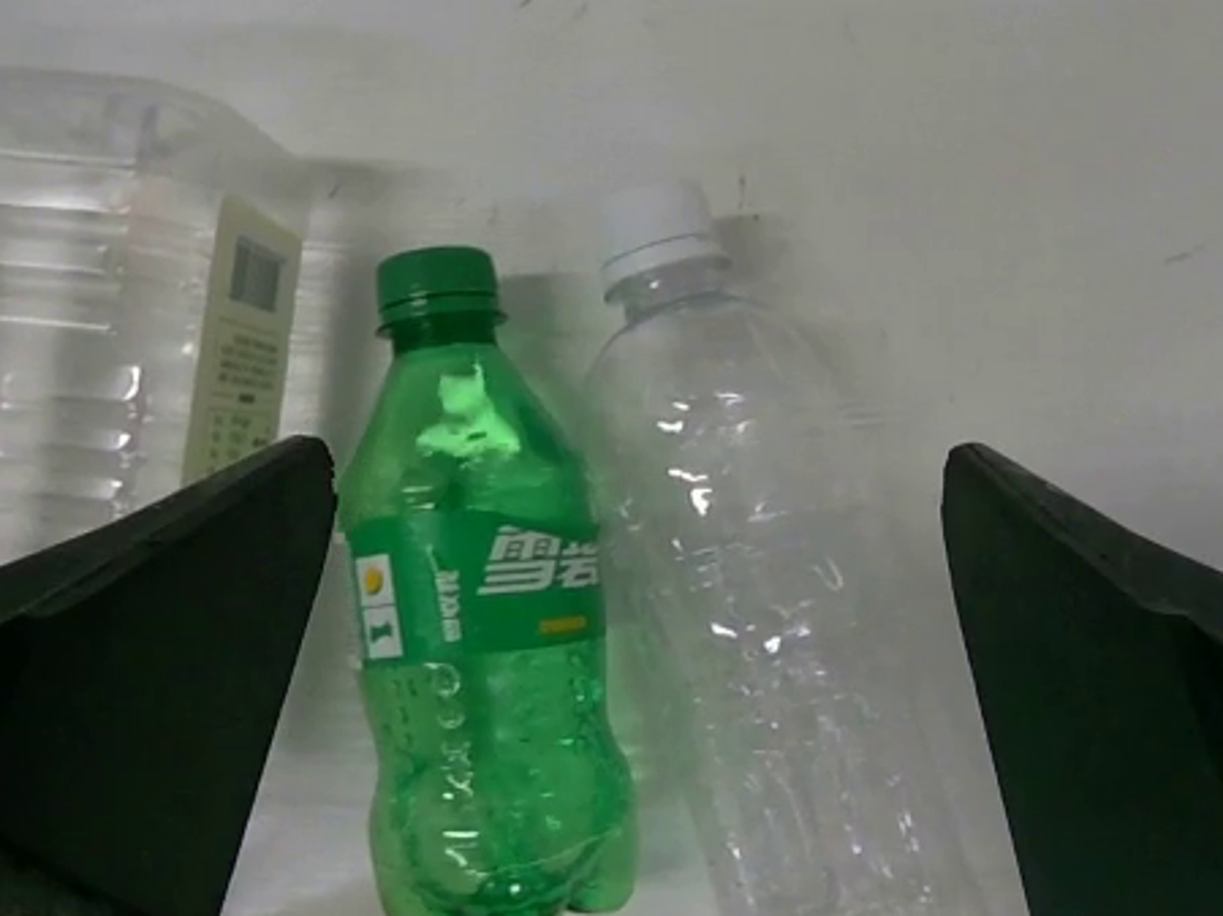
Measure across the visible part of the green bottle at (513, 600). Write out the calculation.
Real span ~ 5.5 cm
Edges: (356, 615), (602, 593)
Apparent span = sqrt((602 - 356)**2 + (615 - 593)**2) = 247 px
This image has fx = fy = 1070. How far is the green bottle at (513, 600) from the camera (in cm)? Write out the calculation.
Depth = focal length * real span / apparent span = 1070 * 5.5 / 247 = 23.8 cm
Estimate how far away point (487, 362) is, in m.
0.259
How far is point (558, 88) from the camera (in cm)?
30.8
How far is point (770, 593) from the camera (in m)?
0.288
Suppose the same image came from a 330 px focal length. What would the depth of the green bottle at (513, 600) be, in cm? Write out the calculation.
Depth = focal length * real span / apparent span = 330 * 5.5 / 247 = 7.3 cm
